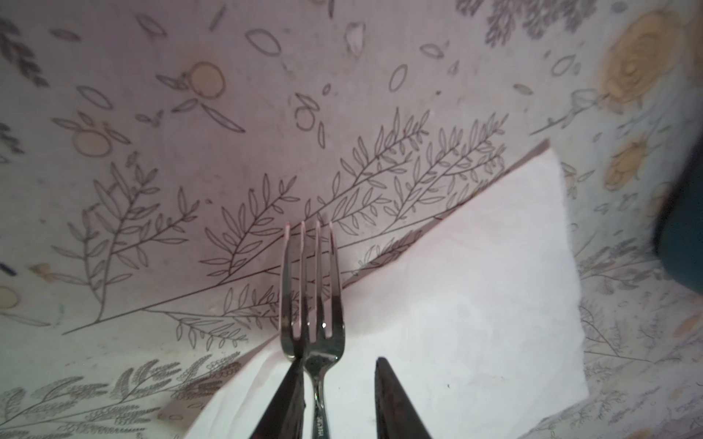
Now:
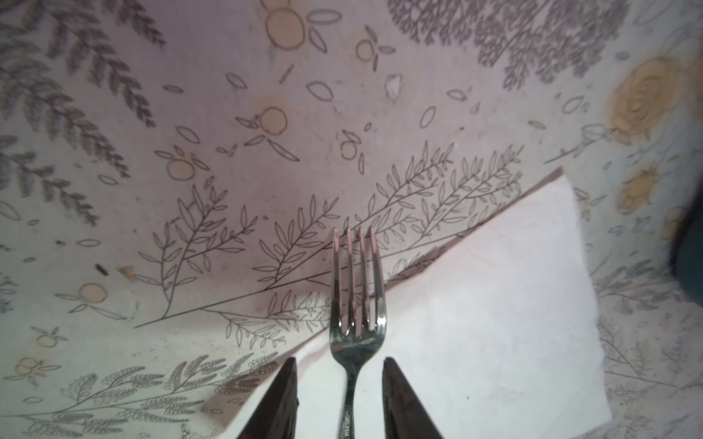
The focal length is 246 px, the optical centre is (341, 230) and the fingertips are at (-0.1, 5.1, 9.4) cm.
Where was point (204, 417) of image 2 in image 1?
[162, 425]
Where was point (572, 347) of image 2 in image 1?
[553, 330]
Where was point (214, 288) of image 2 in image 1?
[155, 285]
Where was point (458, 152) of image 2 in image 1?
[434, 121]
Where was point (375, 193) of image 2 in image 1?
[339, 170]
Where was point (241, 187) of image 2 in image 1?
[175, 165]
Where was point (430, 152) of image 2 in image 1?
[402, 121]
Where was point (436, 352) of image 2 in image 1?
[414, 343]
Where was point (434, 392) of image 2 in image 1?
[414, 383]
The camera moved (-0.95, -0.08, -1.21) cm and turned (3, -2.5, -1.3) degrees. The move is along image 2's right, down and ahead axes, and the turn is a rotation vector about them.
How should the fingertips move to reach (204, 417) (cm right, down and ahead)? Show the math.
Match in image 1: (162, 425)
Lens distortion: small
Without the rotation = (162, 425) rotated by (-3, 2.5, 1.3) degrees = (166, 436)
Disparity in x = 166 - 204 = -38 px
Pixels from centre = 166 - 341 = -175 px
Depth = (focal length * move right - pixels from centre * move ahead) / disparity = (246 * (-0.95) - (-175) * (-1.21)) / (-38) = (-233.7 - 211.75) / (-38) = -445.45 / (-38) = 11.7 cm
Right of the camera: about -6.5 cm
Down from the camera: about 8.3 cm
Offset = (right, down, depth) - fingertips = (-6.5, 8.3, 11.7) - (-0.1, 5.1, 9.4) = (-6.4, 3.2, 2.3) cm
Between the fingers? no
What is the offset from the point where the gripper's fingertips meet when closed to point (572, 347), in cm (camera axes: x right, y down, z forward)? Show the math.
Match in image 1: (553, 330)
Lens distortion: small
Without the rotation = (553, 330) rotated by (-3, 2.5, 1.3) degrees = (575, 355)
Disparity in y = 355 - 347 = 8 px, too small to triangulate
Depth: about 14.6 cm
Right of the camera: about 13.8 cm
Down from the camera: about 6.5 cm
Offset = (right, down, depth) - fingertips = (13.8, 6.5, 14.6) - (-0.1, 5.1, 9.4) = (13.9, 1.4, 5.2) cm
Between the fingers? no
